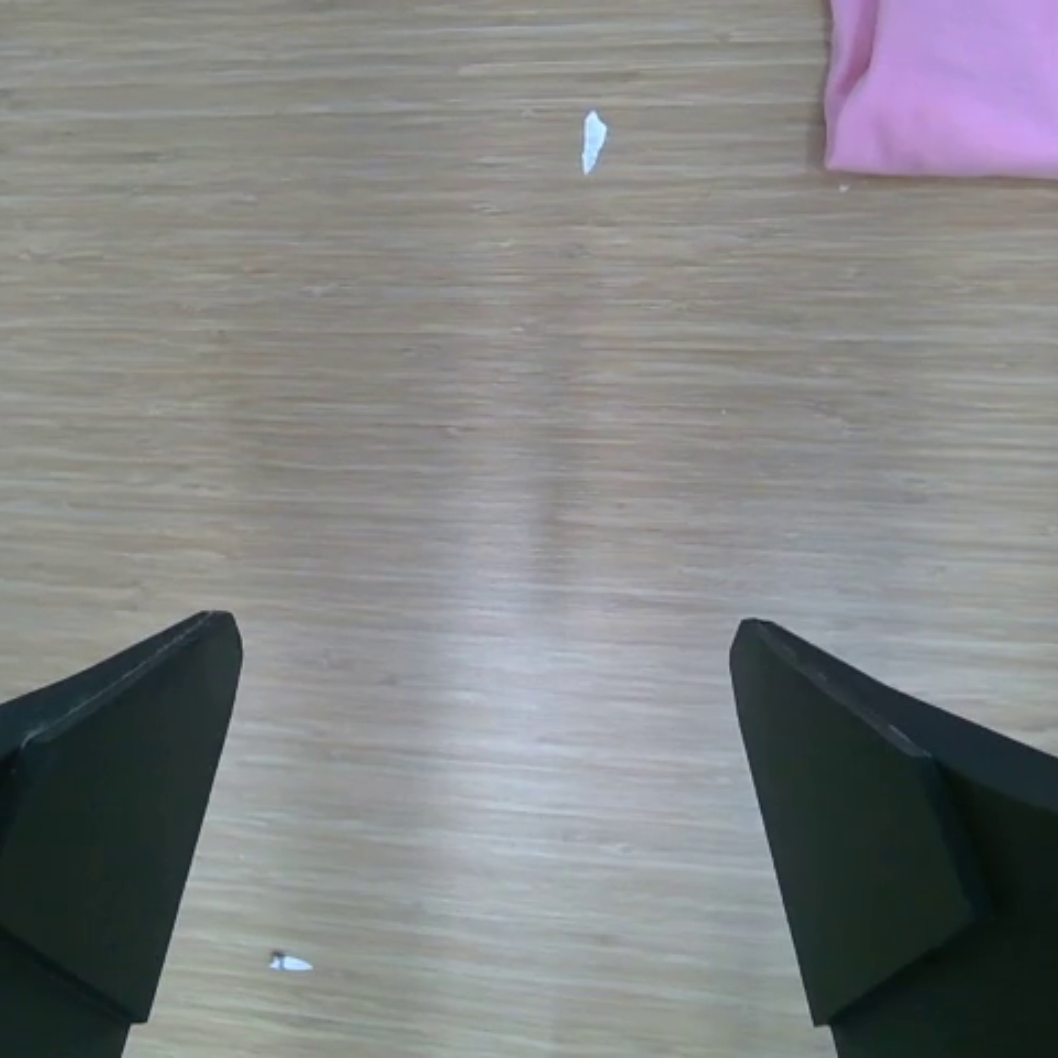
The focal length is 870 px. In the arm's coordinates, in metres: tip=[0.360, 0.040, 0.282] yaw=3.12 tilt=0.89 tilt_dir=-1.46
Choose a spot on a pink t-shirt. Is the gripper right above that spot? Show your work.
Pink t-shirt: at (1056, 89)
Where the gripper would land: (575, 571)
Error right in the image ≈ 0.195 m
Error up in the image ≈ 0.198 m
Image right, in the arm's axes = (cos(yaw), sin(yaw)) = (cos(3.12), sin(3.12)) = (-1.000, 0.022)
Image up, in the arm's axes = (-sin(yaw), cos(yaw)) = (-0.022, -1.000)
Move = error right × image right + error up × image up = 0.195 × (-1.000, 0.022) + 0.198 × (-0.022, -1.000) = (-0.199, -0.194) m
New position = tip + move = (0.360, 0.040) + (-0.199, -0.194) = (0.161, -0.154) m
Distance to move = √((-0.199)² + (-0.194)²) = 0.278 m
Lined up (within 0.02 m)? 0.278 ≥ 0.02, so no
